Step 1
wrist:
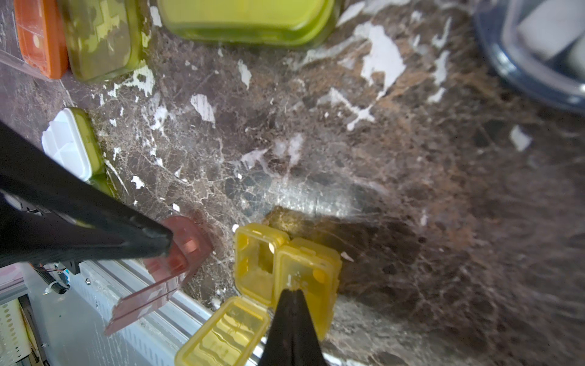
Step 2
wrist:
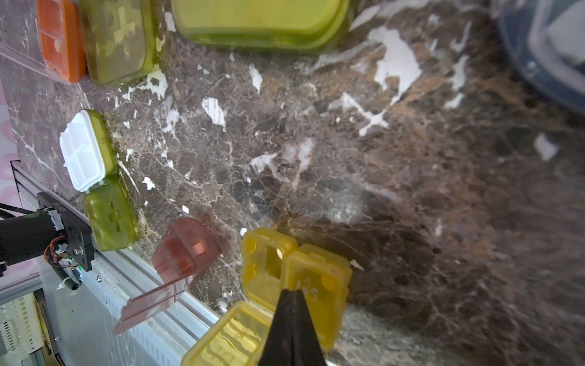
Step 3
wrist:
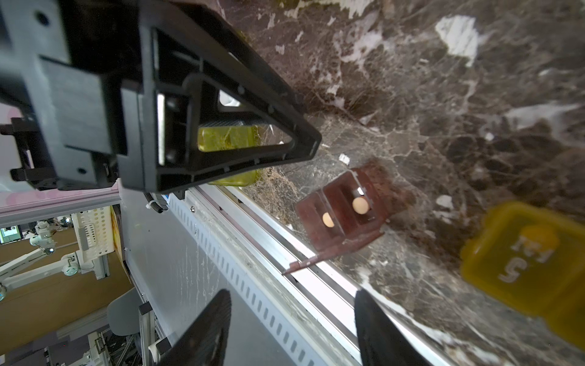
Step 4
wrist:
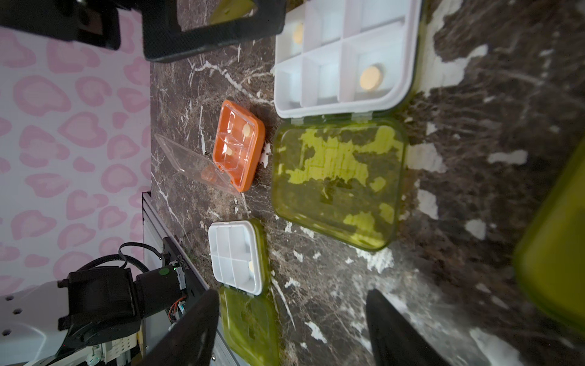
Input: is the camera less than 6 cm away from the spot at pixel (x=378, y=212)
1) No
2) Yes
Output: 1)
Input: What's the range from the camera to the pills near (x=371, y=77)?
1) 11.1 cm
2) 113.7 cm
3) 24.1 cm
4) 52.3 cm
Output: 1)
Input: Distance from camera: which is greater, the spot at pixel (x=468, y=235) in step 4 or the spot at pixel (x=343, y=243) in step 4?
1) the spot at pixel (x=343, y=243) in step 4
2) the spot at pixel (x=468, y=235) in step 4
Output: 1)
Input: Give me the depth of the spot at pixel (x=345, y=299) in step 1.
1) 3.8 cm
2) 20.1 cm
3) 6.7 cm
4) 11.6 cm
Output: 4)
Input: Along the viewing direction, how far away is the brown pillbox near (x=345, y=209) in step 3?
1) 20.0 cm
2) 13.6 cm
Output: 2)
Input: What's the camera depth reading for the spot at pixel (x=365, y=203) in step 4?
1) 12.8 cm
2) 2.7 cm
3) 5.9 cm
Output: 1)
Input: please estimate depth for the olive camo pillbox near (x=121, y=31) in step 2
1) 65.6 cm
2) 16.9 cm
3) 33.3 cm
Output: 2)
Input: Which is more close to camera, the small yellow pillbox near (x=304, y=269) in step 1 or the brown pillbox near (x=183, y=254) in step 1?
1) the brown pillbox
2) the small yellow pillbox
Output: 2)
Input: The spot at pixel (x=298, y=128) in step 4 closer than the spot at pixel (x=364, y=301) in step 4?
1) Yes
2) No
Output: 2)
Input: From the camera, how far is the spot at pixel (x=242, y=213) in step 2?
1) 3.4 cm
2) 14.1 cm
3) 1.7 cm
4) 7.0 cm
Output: 2)
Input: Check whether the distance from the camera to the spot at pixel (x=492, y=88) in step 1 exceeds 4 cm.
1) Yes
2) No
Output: 1)
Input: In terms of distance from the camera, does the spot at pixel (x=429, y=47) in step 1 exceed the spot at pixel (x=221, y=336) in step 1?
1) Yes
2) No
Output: 2)
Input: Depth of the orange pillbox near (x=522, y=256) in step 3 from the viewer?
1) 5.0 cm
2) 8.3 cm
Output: 2)
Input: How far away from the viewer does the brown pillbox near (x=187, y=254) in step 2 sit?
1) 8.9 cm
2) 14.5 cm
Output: 2)
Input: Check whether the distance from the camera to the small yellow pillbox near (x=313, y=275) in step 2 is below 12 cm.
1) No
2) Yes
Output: 2)
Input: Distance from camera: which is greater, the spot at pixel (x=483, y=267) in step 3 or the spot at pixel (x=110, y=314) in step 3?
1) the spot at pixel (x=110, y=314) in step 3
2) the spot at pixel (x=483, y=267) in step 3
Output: 1)
